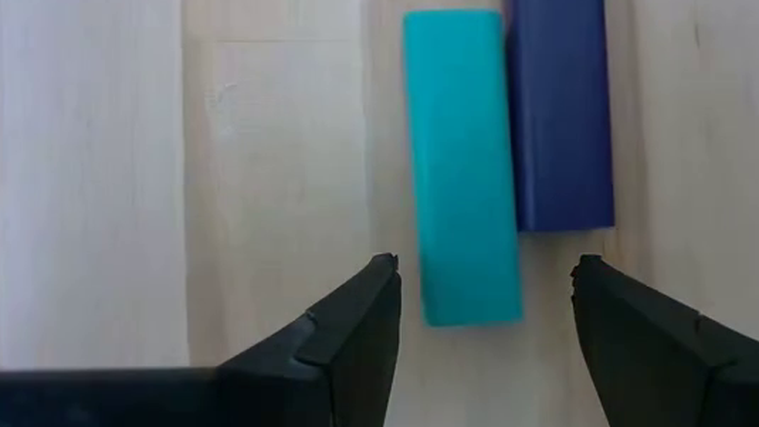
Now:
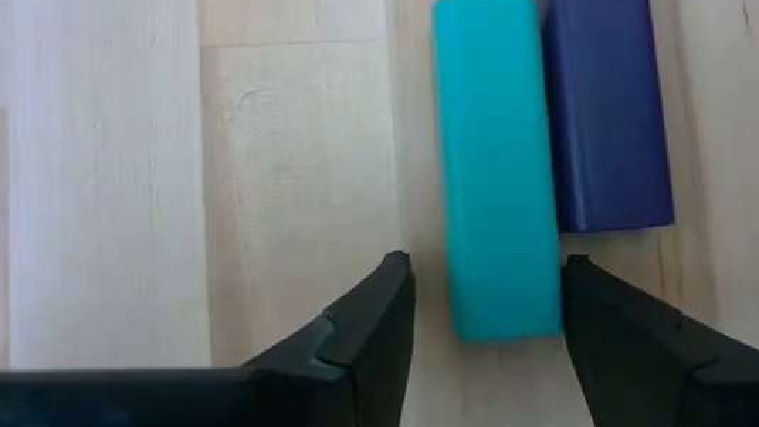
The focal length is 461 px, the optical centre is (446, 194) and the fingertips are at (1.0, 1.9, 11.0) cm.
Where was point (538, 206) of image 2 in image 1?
[494, 207]
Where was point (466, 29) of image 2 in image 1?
[433, 42]
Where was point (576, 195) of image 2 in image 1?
[528, 197]
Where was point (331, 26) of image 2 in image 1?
[309, 26]
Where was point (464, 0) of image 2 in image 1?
[432, 15]
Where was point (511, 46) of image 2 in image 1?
[475, 58]
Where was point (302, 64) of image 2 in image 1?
[282, 62]
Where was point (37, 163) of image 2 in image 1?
[24, 153]
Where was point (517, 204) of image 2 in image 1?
[476, 205]
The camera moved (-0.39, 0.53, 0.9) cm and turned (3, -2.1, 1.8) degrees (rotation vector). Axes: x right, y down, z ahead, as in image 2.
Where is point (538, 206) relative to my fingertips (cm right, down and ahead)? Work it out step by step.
Match in image 1: (494, 207)
Lens distortion: small
Corrected for the turn = (494, 207) rotated by (-3, 2.1, -1.8) degrees = (512, 230)
Parallax in x = 512 − 538 = -26 px
Pixels from centre = 512 − 446 = 66 px
Depth = (focal length × move right − pixels from centre × move ahead) ÷ parallax = (461 × (-0.39) − 66 × 0.9) ÷ (-26) = (-179.79 − 59.4) ÷ (-26) = -239.19 ÷ (-26) = 9.2 cm
Right of the camera = (x − centre x) × depth ÷ focal length = (538 − 446) × 9.2 ÷ 461 = 1.8 cm
Down from the camera = (y − centre y) × depth ÷ focal length = (206 − 194) × 9.2 ÷ 461 = 0.2 cm
Offset = (right, down, depth) − fingertips = (1.8, 0.2, 9.2) − (1.0, 1.9, 11.0) = (0.8, -1.7, -1.8) cm
Is that point where the fingertips would close? no
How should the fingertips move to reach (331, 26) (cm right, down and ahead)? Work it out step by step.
Match in image 1: (309, 26)
Lens distortion: small
Corrected for the turn = (309, 26) rotated by (-3, 2.1, -1.8) degrees = (325, 58)
Parallax in y = 58 − 26 = 32 px
Pixels from centre = 58 − 194 = -136 px
Depth = (focal length × move down − pixels from centre × move ahead) ÷ parallax = (461 × 0.53 − (-136) × 0.9) ÷ 32 = (244.33 − (-122.4)) ÷ 32 = 366.73 ÷ 32 = 11.5 cm
Right of the camera = (x − centre x) × depth ÷ focal length = (331 − 446) × 11.5 ÷ 461 = -2.9 cm
Down from the camera = (y − centre y) × depth ÷ focal length = (26 − 194) × 11.5 ÷ 461 = -4.2 cm
Offset = (right, down, depth) − fingertips = (-2.9, -4.2, 11.5) − (1.0, 1.9, 11.0) = (-3.9, -6.1, 0.5) cm
Is that point where the fingertips would close? no
